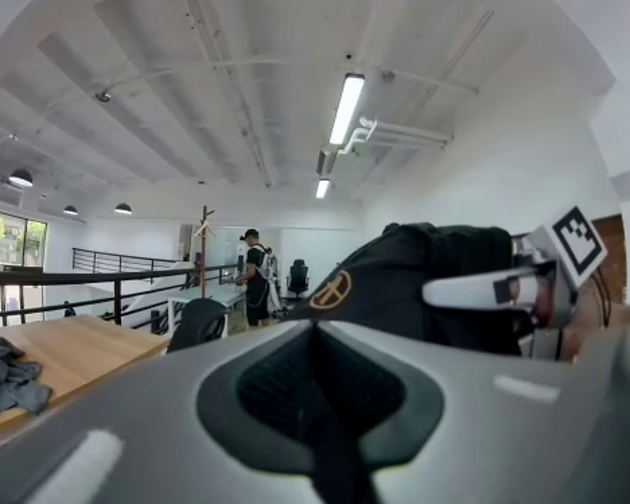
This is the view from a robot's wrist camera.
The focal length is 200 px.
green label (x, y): green label not visible
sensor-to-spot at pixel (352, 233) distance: 6.1 m
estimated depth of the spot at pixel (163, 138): 3.4 m
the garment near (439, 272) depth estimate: 0.2 m
